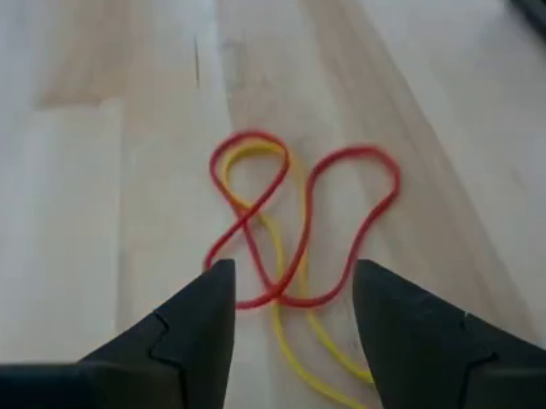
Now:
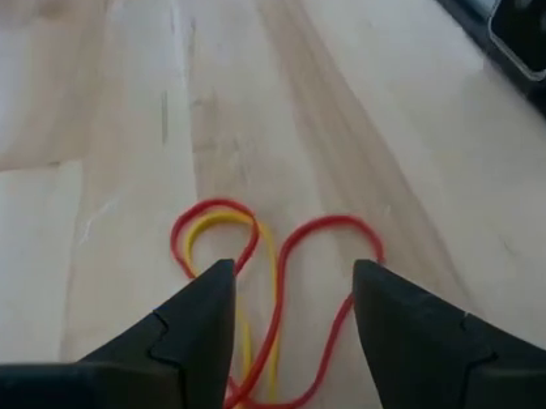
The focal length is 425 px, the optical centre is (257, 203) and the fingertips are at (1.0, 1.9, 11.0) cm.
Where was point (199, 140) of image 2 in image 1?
[230, 80]
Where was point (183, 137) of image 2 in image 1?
[215, 78]
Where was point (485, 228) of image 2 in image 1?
[495, 159]
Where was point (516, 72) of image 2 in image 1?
[534, 15]
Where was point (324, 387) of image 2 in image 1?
[348, 285]
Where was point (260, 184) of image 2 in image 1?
[289, 117]
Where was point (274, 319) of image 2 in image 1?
[304, 232]
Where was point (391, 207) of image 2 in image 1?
[410, 140]
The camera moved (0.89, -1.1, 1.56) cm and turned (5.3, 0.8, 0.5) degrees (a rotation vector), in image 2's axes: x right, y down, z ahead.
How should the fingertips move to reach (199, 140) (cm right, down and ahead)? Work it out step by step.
Same point in image 1: (230, 80)
Lens distortion: small
With the camera's turn undone = (230, 80) rotated by (-5.3, -0.8, -0.5) degrees = (224, 122)
Disparity in x = 224 - 199 = 25 px
Pixels from centre = 224 - 257 = -33 px
Depth = (focal length · move right - pixels from centre · move ahead) / disparity = (425 · 0.89 - (-33) · 1.56) / 25 = (378.25 - (-51.48)) / 25 = 429.73 / 25 = 17.2 cm
Right of the camera = (x - centre x) · depth / focal length = (199 - 257) · 17.2 / 425 = -2.3 cm
Down from the camera = (y - centre y) · depth / focal length = (140 - 203) · 17.2 / 425 = -2.5 cm
Offset = (right, down, depth) - fingertips = (-2.3, -2.5, 17.2) - (1.0, 1.9, 11.0) = (-3.3, -4.4, 6.2) cm
Between the fingers? no
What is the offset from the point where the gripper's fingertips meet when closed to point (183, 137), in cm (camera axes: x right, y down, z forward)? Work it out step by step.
Same point in image 1: (215, 78)
Lens distortion: small
With the camera's turn undone = (215, 78) rotated by (-5.3, -0.8, -0.5) degrees = (209, 120)
Disparity in x = 209 - 183 = 26 px
Pixels from centre = 209 - 257 = -48 px
Depth = (focal length · move right - pixels from centre · move ahead) / disparity = (425 · 0.89 - (-48) · 1.56) / 26 = (378.25 - (-74.88)) / 26 = 453.13 / 26 = 17.4 cm
Right of the camera = (x - centre x) · depth / focal length = (183 - 257) · 17.4 / 425 = -3.0 cm
Down from the camera = (y - centre y) · depth / focal length = (137 - 203) · 17.4 / 425 = -2.7 cm
Offset = (right, down, depth) - fingertips = (-3.0, -2.7, 17.4) - (1.0, 1.9, 11.0) = (-4.0, -4.6, 6.4) cm
Between the fingers? no
